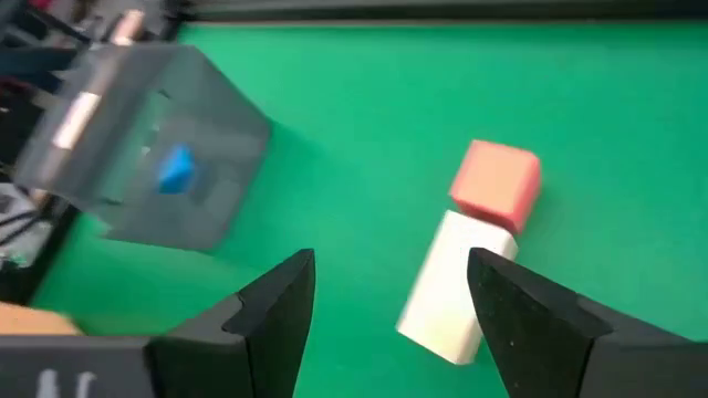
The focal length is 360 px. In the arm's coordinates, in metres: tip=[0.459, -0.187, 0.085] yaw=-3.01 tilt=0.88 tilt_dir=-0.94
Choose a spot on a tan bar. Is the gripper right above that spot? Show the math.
Tan bar: at (454, 290)
Where the gripper would land: (445, 285)
Gap right in the picture ≈ 0.003 m
Gap up in the picture ≈ -0.002 m
Picture right, in the arm's axes = (cos(yaw), sin(yaw)) = (cos(-3.01), sin(-3.01)) = (-0.991, -0.131)
Picture up, in the arm's axes = (-sin(yaw), cos(yaw)) = (0.131, -0.991)
Move = gap right × picture right + gap up × picture up = 0.003 × (-0.991, -0.131) + (-0.002) × (0.131, -0.991) = (-0.003, 0.002) m
Goal = tip + move = (0.459, -0.187) + (-0.003, 0.002) = (0.456, -0.185) m
Length of the move = √((-0.003)² + 0.002²) = 0.004 m
Lined up (within 0.02 m)? 0.004 < 0.02, so yes
